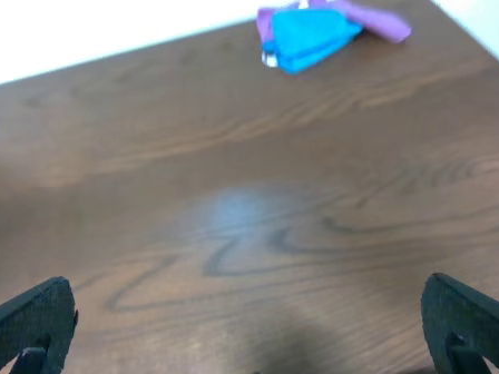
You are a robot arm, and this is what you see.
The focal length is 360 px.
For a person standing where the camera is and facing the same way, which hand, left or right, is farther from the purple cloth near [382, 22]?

Left.

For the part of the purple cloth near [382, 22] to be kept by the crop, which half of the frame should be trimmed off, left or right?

Left.

